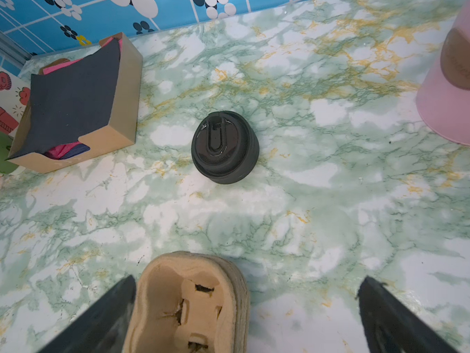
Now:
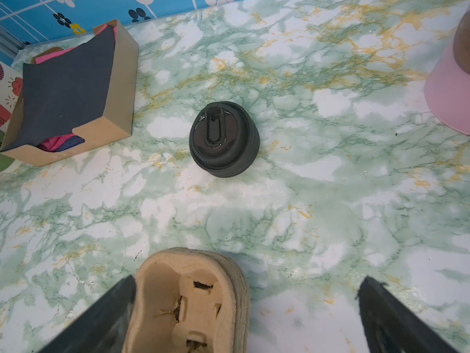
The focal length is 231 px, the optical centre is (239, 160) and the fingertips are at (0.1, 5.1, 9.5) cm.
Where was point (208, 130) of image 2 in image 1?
[210, 138]
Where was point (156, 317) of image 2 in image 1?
[158, 319]
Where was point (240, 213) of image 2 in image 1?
[241, 218]
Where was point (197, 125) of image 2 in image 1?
[199, 133]
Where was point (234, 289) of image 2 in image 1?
[235, 290]
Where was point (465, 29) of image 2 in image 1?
[450, 45]
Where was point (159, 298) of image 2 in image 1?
[162, 301]
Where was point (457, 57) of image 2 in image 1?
[444, 70]
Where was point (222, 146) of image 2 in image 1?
[223, 154]
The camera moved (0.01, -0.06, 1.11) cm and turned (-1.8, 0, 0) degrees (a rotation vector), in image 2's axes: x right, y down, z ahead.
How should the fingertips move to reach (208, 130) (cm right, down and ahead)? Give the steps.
In image 1: (210, 138)
Lens distortion: small
Corrected for the turn = (210, 138) rotated by (1.8, 0, 0) degrees = (210, 131)
Disparity in x = 210 - 208 = 2 px, too small to triangulate
Estimated depth ≈ 28.7 cm
Right of the camera ≈ -3.8 cm
Down from the camera ≈ -3.4 cm
From the fingertips = (right, down, depth) - fingertips = (-3.8, -3.4, 28.7) - (0.1, 5.1, 9.5) = (-3.9, -8.5, 19.2) cm
Would closing now pinch that exact spot? no
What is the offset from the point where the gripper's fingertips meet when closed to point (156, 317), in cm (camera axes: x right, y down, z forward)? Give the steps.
In image 1: (158, 319)
Lens distortion: small
Corrected for the turn = (158, 319) rotated by (1.8, 0, 0) degrees = (160, 309)
Disparity in y = 309 - 317 = -8 px, too small to triangulate
Estimated depth ≈ 21.0 cm
Right of the camera ≈ -7.6 cm
Down from the camera ≈ 13.4 cm
From the fingertips = (right, down, depth) - fingertips = (-7.6, 13.4, 21.0) - (0.1, 5.1, 9.5) = (-7.7, 8.3, 11.5) cm
Would closing now pinch that exact spot? no
